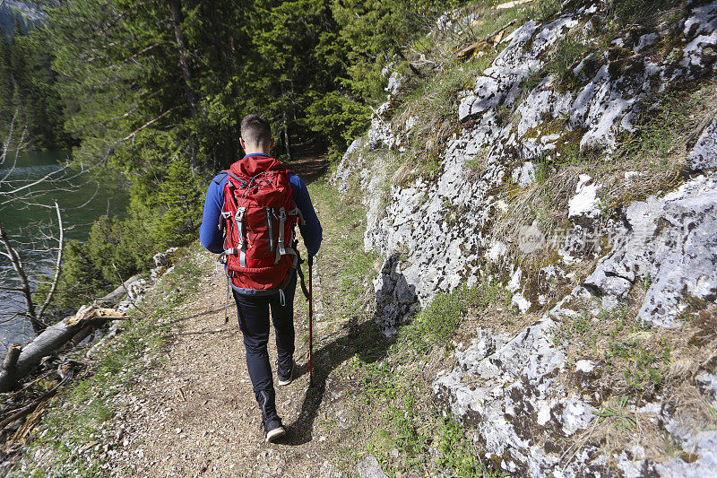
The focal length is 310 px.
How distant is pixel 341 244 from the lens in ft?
23.5

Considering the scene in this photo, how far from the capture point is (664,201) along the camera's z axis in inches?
89.4

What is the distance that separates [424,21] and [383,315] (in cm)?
941

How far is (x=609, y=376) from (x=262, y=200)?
2731 millimetres

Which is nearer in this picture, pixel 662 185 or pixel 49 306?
pixel 662 185

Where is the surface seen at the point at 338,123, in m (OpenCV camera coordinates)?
(-0.95, -5.43, 14.41)

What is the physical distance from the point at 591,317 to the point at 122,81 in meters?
13.0

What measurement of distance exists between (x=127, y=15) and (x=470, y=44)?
10.1m

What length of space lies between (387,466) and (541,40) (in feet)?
17.9

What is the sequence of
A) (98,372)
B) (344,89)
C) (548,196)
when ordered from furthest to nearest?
(344,89) > (98,372) > (548,196)

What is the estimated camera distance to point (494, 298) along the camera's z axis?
3.19m

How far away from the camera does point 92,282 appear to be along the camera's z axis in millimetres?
9008

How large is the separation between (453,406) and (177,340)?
4.25m

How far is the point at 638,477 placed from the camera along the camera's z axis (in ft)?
5.04

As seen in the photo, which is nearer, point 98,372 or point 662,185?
point 662,185

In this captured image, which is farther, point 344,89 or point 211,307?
point 344,89

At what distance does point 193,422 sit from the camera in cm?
335

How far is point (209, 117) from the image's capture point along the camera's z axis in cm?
1059

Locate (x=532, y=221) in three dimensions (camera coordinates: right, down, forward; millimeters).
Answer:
(1763, -181, 3102)

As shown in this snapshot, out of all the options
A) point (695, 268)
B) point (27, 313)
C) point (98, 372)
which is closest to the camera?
point (695, 268)

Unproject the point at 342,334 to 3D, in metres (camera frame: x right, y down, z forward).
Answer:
(-0.22, 1.34, 4.29)

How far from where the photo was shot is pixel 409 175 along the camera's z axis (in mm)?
5359

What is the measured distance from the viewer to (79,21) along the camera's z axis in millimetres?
8656
